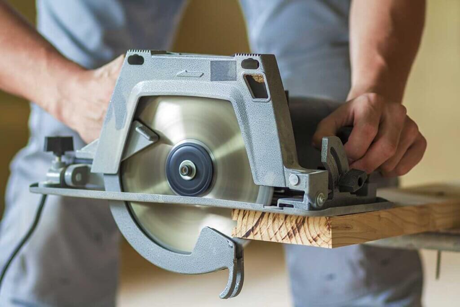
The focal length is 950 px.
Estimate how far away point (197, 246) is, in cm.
102.1
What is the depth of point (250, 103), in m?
0.97
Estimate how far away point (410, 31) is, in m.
1.32
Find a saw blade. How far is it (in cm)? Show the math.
Location: (224, 161)
Edges: (181, 251), (195, 97)
Size in the image = √((195 − 181)² + (251 − 97)²) = 155 px
Physical size ≈ 16.8 cm
Depth = focal length × physical size / size in the image = 950 × 16.8 / 155 = 103.0 cm
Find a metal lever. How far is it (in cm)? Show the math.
Location: (340, 167)
Edges: (324, 137), (352, 192)
Size in the image = √((352 − 324)² + (192 − 137)²) = 62 px
Physical size ≈ 6.6 cm
Depth = focal length × physical size / size in the image = 950 × 6.6 / 62 = 101.1 cm
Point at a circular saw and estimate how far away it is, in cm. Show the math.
Location: (206, 157)
Edges: (46, 149), (364, 174)
Size in the image = √((364 − 46)² + (174 − 149)²) = 319 px
Physical size ≈ 34.3 cm
Depth = focal length × physical size / size in the image = 950 × 34.3 / 319 = 102.1 cm
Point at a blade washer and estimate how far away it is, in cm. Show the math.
Location: (198, 165)
Edges: (187, 142), (192, 195)
Size in the image = √((192 − 187)² + (195 − 142)²) = 53 px
Physical size ≈ 5.8 cm
Depth = focal length × physical size / size in the image = 950 × 5.8 / 53 = 104.0 cm
